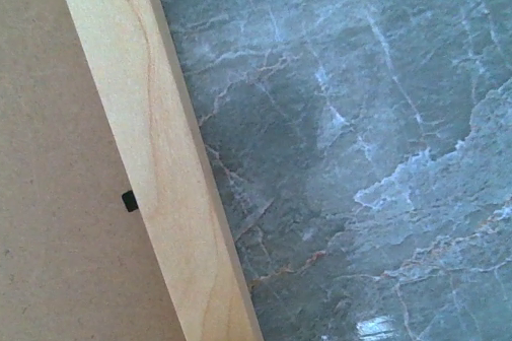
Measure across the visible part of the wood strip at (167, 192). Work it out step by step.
Physical span ≈ 1.6 cm
Opposite edges: (139, 203), (213, 177)
Apparent span = √((213 − 139)² + (203 − 177)²) = 78 px
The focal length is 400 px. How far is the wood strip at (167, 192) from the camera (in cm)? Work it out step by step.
Depth = focal length × physical span ÷ apparent span = 400 × 1.6 ÷ 78 = 8.2 cm
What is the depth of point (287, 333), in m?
0.104
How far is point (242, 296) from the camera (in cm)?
8.6
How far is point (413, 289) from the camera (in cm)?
10.0
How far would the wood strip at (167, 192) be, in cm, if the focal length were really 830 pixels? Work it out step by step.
Depth = focal length × physical span ÷ apparent span = 830 × 1.6 ÷ 78 = 17.0 cm
